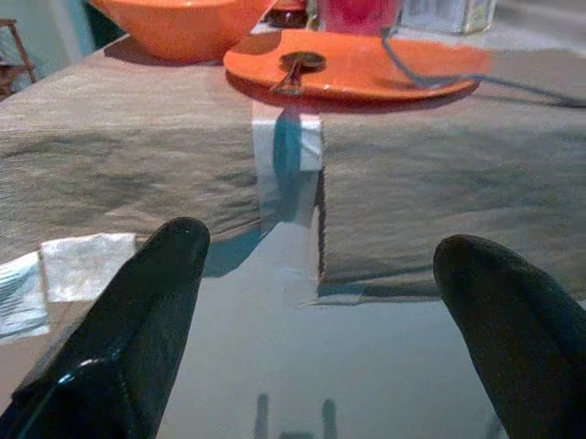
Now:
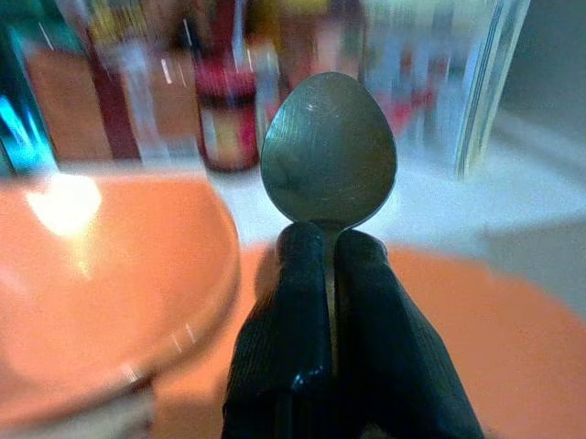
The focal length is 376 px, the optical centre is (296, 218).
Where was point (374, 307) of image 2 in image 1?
on the gripper
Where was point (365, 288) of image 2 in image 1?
on the gripper
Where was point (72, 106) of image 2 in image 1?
out of view
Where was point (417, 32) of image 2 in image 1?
out of view
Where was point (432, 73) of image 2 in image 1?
out of view
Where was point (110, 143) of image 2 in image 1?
out of view
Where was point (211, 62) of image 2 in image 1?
out of view
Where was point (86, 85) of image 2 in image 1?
out of view
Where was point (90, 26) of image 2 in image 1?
out of view
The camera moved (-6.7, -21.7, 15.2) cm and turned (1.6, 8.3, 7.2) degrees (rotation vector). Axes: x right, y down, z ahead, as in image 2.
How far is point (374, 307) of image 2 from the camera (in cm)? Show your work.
Match in image 1: it moves with the camera, so can't triangulate
Depth ≈ 6.7 cm
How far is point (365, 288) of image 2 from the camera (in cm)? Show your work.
Match in image 1: it moves with the camera, so can't triangulate
Depth ≈ 7.2 cm
